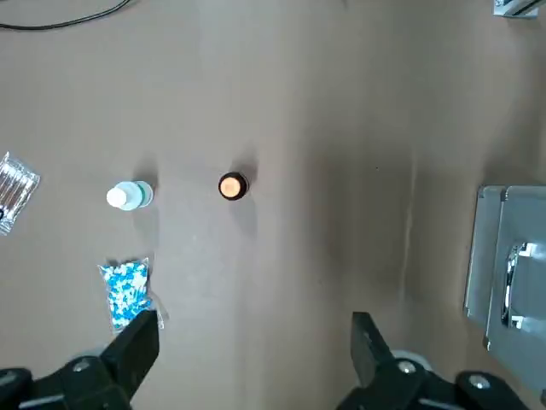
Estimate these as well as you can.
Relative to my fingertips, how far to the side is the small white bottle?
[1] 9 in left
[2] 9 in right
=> 1
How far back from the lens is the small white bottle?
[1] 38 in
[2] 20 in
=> 2
